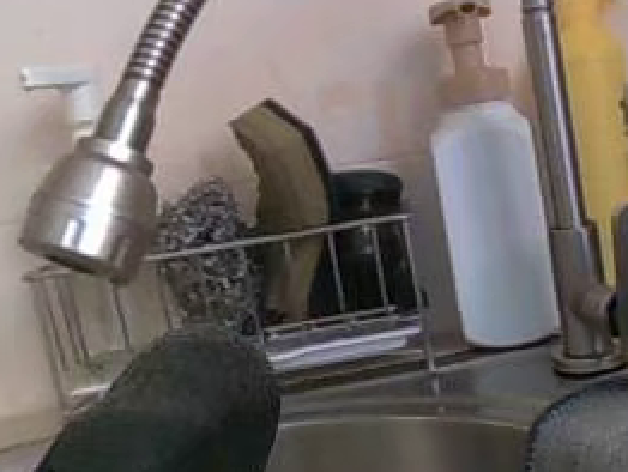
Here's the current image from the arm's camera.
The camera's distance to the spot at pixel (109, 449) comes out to 7.3cm.
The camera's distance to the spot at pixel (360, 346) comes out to 54.1cm.
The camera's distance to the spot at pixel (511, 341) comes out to 54.3cm.
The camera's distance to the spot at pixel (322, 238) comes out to 53.6cm.
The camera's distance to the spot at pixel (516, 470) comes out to 44.1cm.
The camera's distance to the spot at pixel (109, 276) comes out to 34.3cm.
